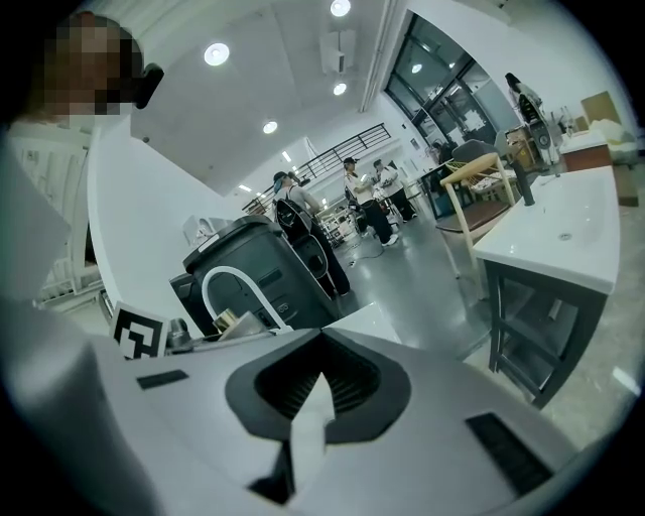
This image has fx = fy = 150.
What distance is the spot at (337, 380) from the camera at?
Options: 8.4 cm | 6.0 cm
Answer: 8.4 cm
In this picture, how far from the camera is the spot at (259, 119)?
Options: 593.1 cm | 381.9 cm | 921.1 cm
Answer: 381.9 cm
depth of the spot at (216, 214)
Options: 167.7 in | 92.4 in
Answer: 92.4 in
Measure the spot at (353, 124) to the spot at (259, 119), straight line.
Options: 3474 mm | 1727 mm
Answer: 3474 mm
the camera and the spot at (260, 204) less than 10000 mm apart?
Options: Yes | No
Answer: Yes
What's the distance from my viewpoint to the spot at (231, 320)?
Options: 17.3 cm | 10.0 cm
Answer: 17.3 cm
